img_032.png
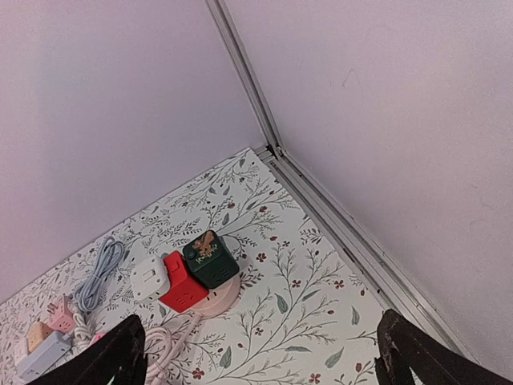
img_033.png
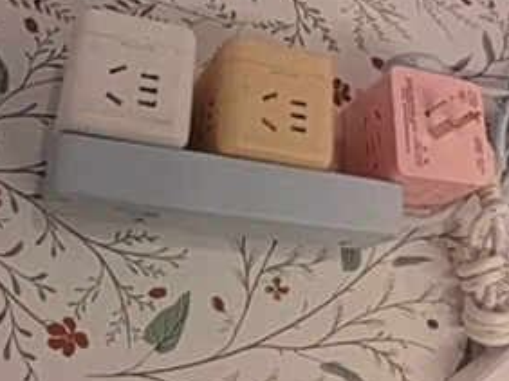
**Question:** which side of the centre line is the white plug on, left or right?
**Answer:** left

